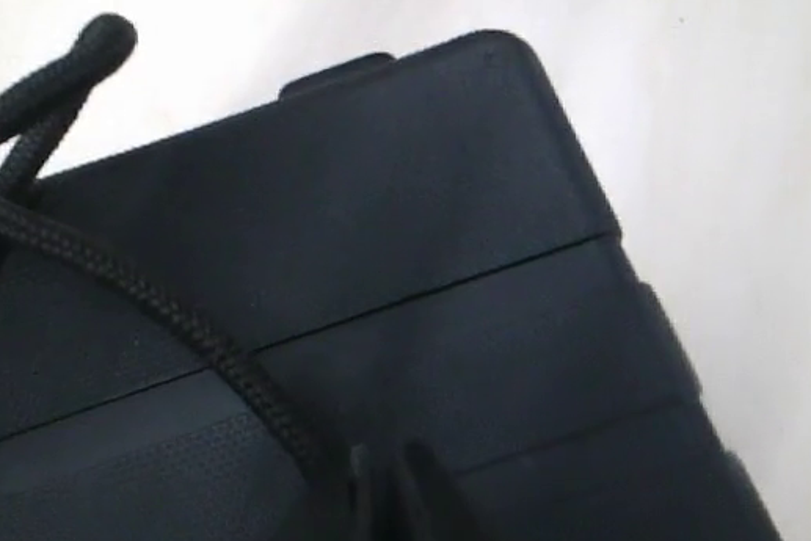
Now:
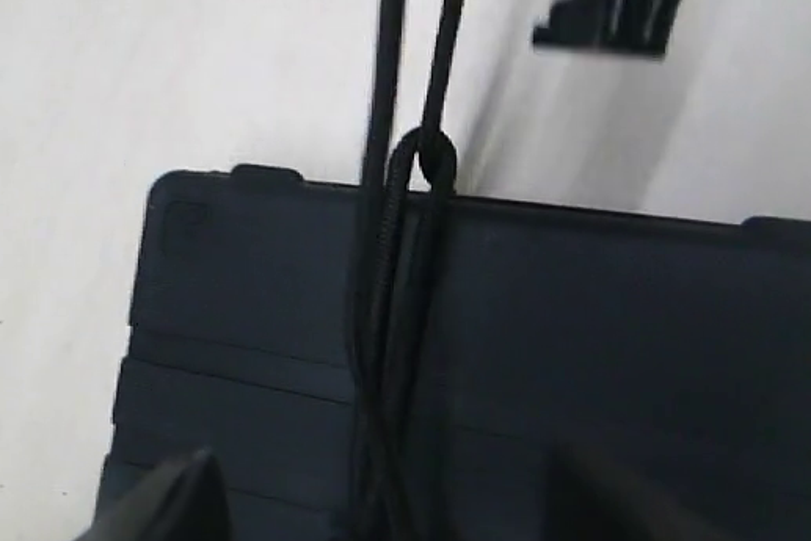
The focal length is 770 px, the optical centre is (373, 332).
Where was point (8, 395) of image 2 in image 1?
out of view
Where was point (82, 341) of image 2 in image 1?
out of view
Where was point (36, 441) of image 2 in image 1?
out of view
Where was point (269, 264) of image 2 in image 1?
out of view
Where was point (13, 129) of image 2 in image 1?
out of view
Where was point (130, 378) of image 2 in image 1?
out of view
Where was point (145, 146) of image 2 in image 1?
out of view
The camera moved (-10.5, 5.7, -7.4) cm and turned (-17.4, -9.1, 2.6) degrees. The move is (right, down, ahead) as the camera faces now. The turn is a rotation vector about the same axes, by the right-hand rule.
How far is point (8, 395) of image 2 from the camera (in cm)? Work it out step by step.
In image 1: out of view, so can't triangulate
Estimated depth ≈ 37.2 cm
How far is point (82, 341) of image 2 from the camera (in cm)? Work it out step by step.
In image 1: out of view, so can't triangulate
Estimated depth ≈ 35.9 cm
